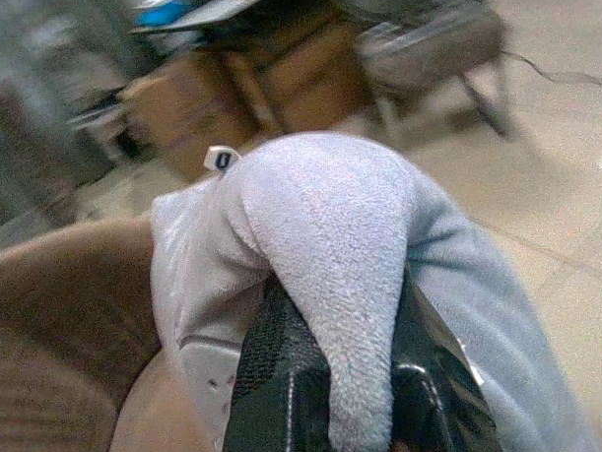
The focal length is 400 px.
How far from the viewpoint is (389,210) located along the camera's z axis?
0.072 m

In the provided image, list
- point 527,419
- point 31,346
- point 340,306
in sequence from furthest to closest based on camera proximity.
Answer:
point 31,346 → point 527,419 → point 340,306

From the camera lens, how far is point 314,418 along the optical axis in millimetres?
56

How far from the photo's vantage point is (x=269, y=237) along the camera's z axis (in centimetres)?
6.9

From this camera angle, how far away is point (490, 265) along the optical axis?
4.42 inches

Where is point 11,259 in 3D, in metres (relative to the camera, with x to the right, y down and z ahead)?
(-0.483, 0.056, 0.671)

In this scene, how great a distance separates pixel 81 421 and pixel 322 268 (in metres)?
0.769

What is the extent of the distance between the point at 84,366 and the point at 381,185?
78.7 centimetres

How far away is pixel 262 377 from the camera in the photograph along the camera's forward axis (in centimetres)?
6.1

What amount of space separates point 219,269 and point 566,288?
1.061 meters

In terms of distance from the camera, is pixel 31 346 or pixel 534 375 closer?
pixel 534 375

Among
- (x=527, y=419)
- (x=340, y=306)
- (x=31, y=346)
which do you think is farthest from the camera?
(x=31, y=346)

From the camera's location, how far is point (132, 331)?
0.760 metres

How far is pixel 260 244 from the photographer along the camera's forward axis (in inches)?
2.85

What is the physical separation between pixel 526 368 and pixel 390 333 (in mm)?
64

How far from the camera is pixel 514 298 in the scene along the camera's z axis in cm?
11.4

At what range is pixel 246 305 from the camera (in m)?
0.100

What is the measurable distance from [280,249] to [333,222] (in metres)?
0.010

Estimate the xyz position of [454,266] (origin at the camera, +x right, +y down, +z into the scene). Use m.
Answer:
(0.040, 0.011, 0.104)

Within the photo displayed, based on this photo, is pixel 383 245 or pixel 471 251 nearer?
pixel 383 245

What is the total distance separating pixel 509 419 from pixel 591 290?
102.2 centimetres

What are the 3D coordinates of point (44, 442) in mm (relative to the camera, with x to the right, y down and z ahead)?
(-380, 322, 600)

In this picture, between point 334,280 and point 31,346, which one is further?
point 31,346
